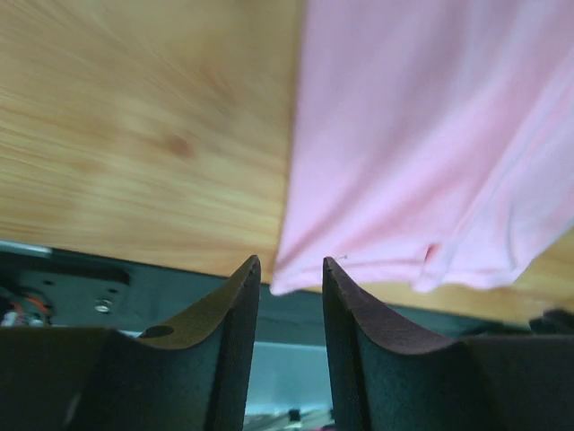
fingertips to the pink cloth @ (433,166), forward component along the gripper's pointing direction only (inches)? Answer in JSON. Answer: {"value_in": 2.8}
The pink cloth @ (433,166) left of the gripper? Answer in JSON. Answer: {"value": false}
